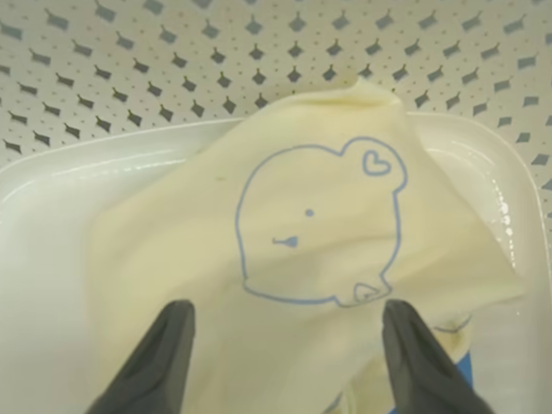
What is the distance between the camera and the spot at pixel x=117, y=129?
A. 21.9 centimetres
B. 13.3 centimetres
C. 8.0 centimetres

A.

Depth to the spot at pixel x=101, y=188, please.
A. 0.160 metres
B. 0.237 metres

B.

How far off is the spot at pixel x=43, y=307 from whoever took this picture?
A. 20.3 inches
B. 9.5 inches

B.

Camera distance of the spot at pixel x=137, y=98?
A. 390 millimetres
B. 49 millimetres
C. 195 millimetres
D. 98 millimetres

C.

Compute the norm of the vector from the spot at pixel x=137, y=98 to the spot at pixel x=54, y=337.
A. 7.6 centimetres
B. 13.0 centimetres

B.

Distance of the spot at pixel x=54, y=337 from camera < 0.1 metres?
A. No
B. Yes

A.

